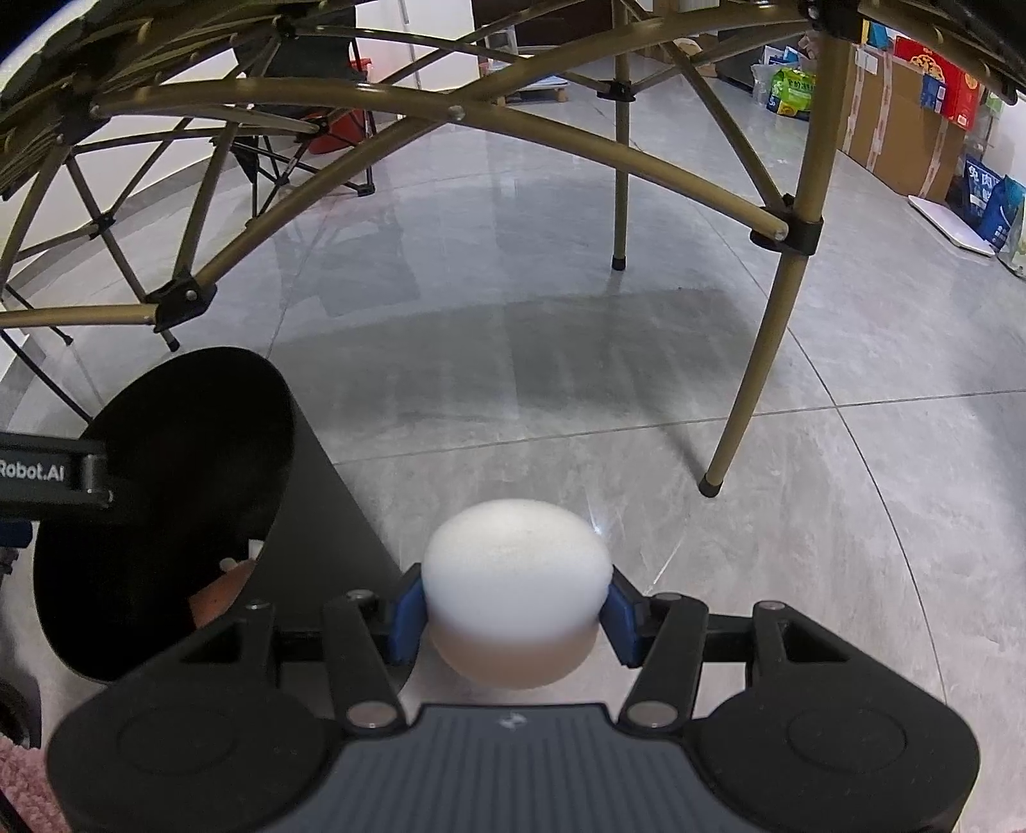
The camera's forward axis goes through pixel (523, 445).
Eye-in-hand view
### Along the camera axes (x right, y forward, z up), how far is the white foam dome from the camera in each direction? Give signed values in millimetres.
0, 113, -24

